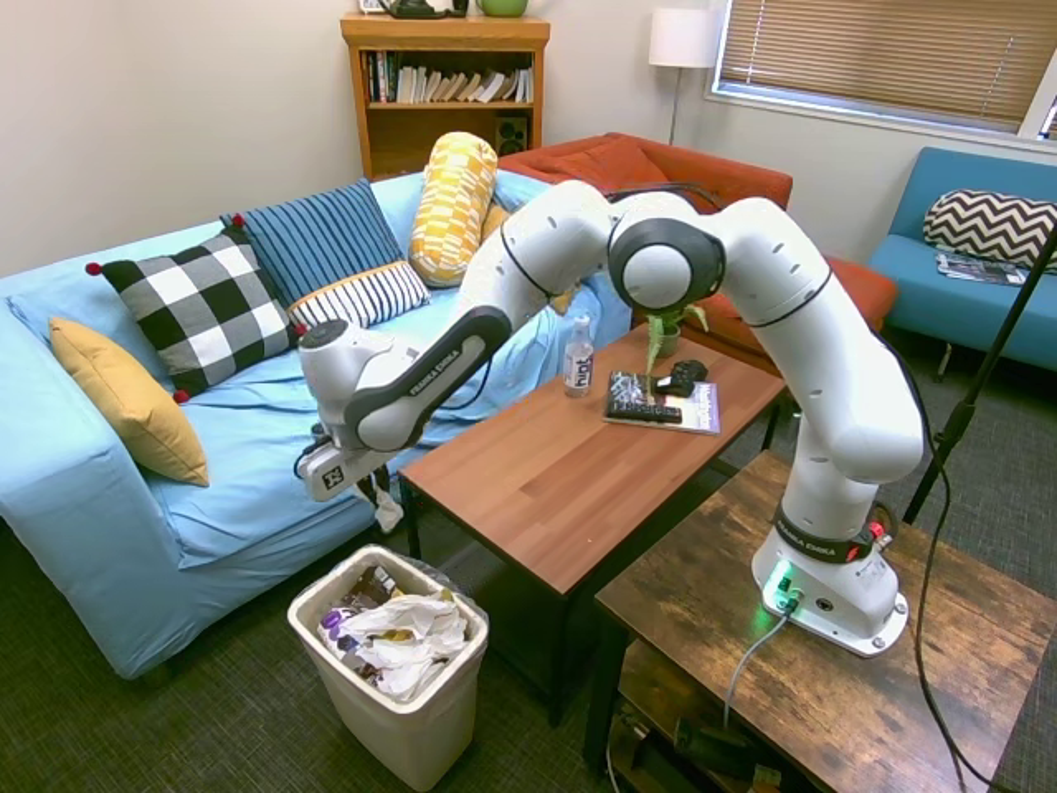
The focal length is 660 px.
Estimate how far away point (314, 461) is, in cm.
94.4
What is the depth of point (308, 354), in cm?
86.6
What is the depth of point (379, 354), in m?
0.89
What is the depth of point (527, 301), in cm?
78.6
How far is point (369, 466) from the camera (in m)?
1.01
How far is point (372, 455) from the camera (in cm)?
101.1
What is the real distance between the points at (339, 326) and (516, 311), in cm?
25.8
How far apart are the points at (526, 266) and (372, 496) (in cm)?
48.8
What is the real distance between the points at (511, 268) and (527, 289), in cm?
3.2
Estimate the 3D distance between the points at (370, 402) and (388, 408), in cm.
2.4
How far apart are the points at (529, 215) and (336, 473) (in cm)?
48.3
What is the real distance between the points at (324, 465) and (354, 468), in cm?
5.5
